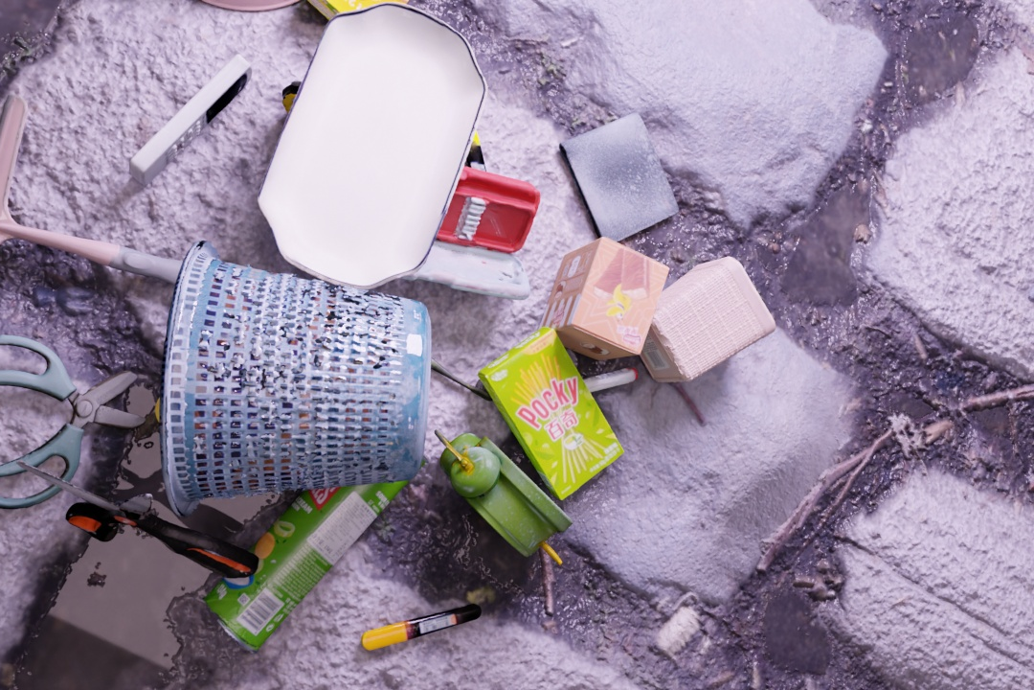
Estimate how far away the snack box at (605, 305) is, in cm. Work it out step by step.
Edge pixels: (621, 243), (583, 354)
Actual size parallel to the image plane ~ 11.7 cm
Size in pixels = sqrt((621 - 583)**2 + (354 - 243)**2) = 117 px
Focal length ~ 880 px
Depth = focal length * actual size / size in pixels = 880 * 11.7 / 117 = 88.0 cm
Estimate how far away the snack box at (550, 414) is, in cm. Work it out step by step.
Edge pixels: (513, 347), (594, 477)
Actual size parallel to the image plane ~ 15.4 cm
Size in pixels = sqrt((594 - 513)**2 + (477 - 347)**2) = 153 px
Depth = focal length * actual size / size in pixels = 880 * 15.4 / 153 = 88.6 cm
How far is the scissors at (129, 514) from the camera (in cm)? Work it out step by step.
Edge pixels: (20, 464), (258, 565)
Actual size parallel to the image plane ~ 21.1 cm
Size in pixels = sqrt((258 - 20)**2 + (565 - 464)**2) = 259 px
Depth = focal length * actual size / size in pixels = 880 * 21.1 / 259 = 71.7 cm
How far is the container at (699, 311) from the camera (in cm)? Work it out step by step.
Edge pixels: (640, 357), (756, 288)
Actual size parallel to the image plane ~ 14.0 cm
Size in pixels = sqrt((756 - 640)**2 + (357 - 288)**2) = 135 px
Depth = focal length * actual size / size in pixels = 880 * 14.0 / 135 = 91.3 cm
